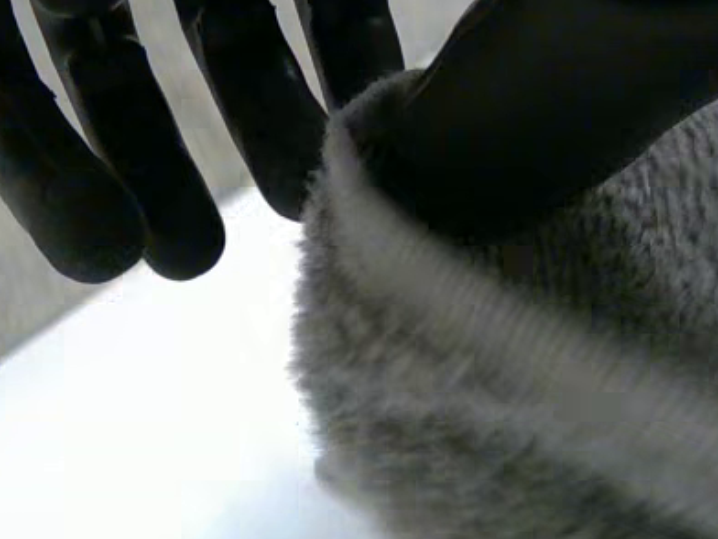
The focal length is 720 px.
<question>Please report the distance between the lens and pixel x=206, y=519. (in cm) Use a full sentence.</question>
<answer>The camera is separated from pixel x=206, y=519 by 32.8 centimetres.</answer>
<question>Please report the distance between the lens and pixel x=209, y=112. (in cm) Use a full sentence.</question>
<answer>The camera is separated from pixel x=209, y=112 by 66.8 centimetres.</answer>
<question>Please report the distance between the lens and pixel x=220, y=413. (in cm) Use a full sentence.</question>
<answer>The camera is separated from pixel x=220, y=413 by 39.6 centimetres.</answer>
